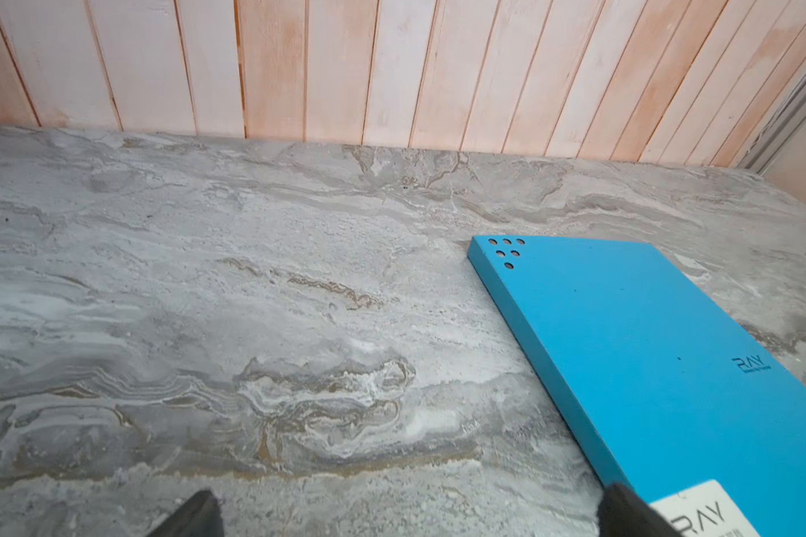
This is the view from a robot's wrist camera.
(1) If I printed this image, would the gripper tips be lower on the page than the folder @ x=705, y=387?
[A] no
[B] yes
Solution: [B] yes
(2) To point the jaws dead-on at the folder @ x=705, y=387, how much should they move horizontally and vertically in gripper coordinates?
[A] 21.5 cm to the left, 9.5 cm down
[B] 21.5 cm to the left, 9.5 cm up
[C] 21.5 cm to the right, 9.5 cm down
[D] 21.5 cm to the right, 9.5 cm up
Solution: [C] 21.5 cm to the right, 9.5 cm down
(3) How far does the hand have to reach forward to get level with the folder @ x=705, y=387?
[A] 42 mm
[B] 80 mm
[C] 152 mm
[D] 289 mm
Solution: [C] 152 mm
